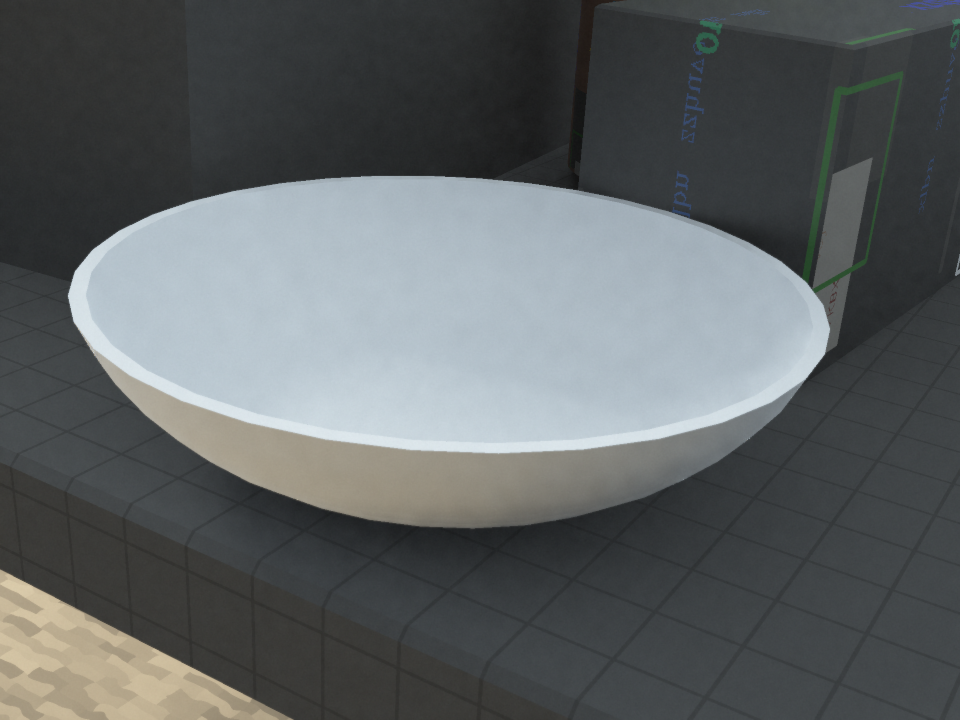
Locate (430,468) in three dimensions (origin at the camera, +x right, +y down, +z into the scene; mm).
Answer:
(-7, 16, 176)

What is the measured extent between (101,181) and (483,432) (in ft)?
0.403

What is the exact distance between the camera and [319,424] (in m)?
0.243

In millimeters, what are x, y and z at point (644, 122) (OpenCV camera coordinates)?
(38, -55, 283)

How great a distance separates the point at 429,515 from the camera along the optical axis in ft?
0.624

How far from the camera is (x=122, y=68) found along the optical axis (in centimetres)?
28.4

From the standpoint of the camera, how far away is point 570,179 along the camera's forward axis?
0.433 m

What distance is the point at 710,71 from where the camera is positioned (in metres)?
0.269

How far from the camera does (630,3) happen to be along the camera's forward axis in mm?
286

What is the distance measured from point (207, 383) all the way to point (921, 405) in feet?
0.515

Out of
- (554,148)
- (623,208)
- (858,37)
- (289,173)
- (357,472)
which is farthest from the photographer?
(554,148)

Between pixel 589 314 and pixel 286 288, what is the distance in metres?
0.070

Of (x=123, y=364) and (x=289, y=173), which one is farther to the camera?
(x=289, y=173)

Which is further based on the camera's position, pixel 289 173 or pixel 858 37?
pixel 289 173

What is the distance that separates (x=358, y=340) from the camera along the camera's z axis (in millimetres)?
280

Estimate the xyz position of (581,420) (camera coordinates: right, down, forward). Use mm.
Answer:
(21, 12, 252)

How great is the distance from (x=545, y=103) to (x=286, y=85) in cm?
16.2

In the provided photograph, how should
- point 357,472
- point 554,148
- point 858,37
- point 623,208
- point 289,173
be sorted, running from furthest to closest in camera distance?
point 554,148, point 289,173, point 623,208, point 858,37, point 357,472

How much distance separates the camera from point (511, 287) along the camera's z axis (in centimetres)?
29.3

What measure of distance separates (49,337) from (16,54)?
7.2 centimetres

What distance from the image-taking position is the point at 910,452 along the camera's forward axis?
256 mm

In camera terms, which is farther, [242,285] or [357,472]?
[242,285]

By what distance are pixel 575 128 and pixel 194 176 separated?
16.5 centimetres
